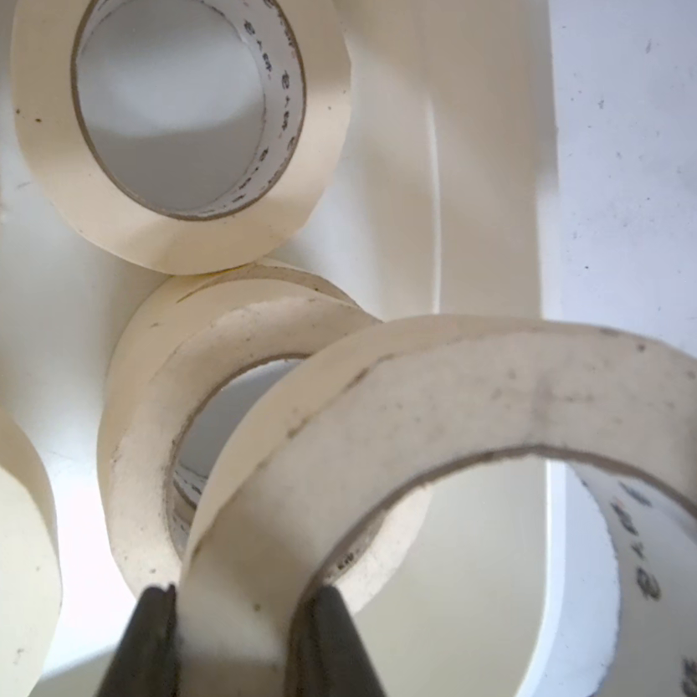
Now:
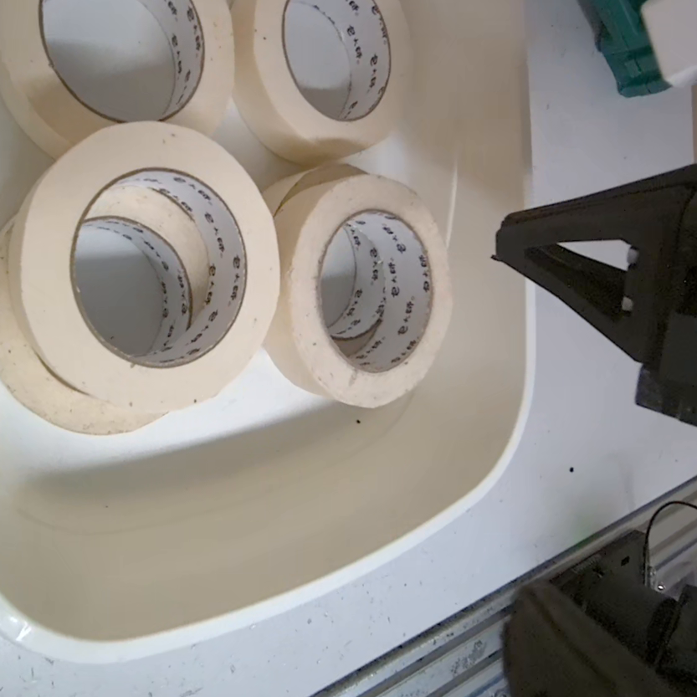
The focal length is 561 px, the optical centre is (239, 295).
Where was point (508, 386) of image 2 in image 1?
[518, 609]
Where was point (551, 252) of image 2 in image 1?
moved
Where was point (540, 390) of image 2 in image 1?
hidden
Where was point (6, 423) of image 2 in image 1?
out of view
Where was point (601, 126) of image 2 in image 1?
out of view
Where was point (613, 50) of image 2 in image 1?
out of view
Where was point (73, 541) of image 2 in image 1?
out of view
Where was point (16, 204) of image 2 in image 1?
out of view
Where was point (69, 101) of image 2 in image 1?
out of view
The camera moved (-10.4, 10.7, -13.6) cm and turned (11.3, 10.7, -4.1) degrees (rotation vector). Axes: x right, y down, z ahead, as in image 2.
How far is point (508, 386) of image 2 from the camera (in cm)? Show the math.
Same point in image 1: (518, 609)
Lens distortion: small, but non-square pixels can throw off triangulation
Depth by eye: about 33.7 cm
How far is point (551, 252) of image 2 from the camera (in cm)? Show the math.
Same point in image 1: it moved, so can't triangulate
Depth by eye: about 26.4 cm
